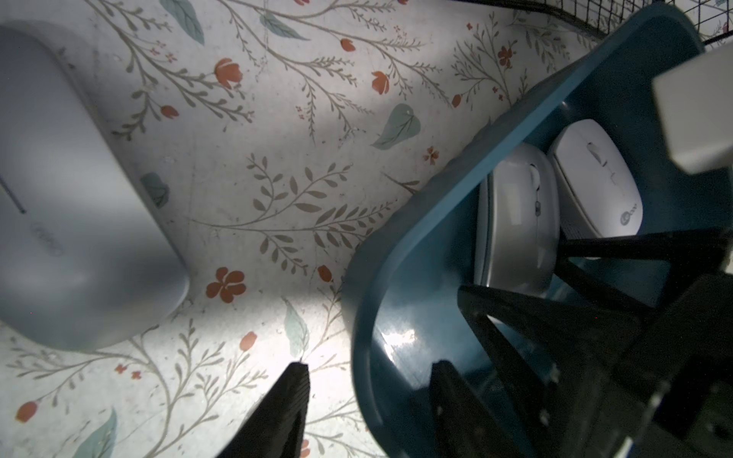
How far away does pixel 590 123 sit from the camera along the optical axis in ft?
0.569

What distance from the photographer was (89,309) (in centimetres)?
9.3

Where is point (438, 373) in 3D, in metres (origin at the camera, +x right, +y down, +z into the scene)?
(0.025, 0.046, 0.086)

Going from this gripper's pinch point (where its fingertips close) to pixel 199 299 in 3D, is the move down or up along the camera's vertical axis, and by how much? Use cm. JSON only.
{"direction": "up", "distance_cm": 1.9}

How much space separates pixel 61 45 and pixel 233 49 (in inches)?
2.41

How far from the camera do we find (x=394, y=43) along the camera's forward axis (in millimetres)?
146

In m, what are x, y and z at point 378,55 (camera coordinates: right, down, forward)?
(0.007, -0.090, 0.143)

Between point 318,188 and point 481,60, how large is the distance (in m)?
0.133

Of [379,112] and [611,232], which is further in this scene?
[611,232]

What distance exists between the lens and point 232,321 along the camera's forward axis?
12.6cm

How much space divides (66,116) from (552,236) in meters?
0.229

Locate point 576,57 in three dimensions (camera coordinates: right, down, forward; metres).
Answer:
(0.161, -0.122, 0.196)

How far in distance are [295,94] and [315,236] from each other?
68 millimetres

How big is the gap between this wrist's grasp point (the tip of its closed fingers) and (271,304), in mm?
62

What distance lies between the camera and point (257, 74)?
123 millimetres

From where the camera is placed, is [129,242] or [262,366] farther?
[262,366]

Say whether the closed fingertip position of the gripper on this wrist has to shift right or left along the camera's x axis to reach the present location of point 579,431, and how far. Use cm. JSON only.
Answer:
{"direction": "right", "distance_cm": 6.6}

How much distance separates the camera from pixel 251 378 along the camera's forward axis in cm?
13.1

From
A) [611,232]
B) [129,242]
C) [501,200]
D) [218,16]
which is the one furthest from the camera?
[611,232]

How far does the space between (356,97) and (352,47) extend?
0.025 m

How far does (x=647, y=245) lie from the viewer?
0.437ft

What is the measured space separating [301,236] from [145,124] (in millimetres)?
80

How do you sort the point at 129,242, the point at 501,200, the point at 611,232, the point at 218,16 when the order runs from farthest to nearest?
the point at 611,232
the point at 501,200
the point at 218,16
the point at 129,242

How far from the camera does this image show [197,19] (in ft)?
0.373

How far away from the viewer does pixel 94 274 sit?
91mm

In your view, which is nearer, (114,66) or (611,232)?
(114,66)

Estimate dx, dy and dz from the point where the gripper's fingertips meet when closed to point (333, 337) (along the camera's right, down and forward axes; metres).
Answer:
(-0.018, 0.007, 0.049)
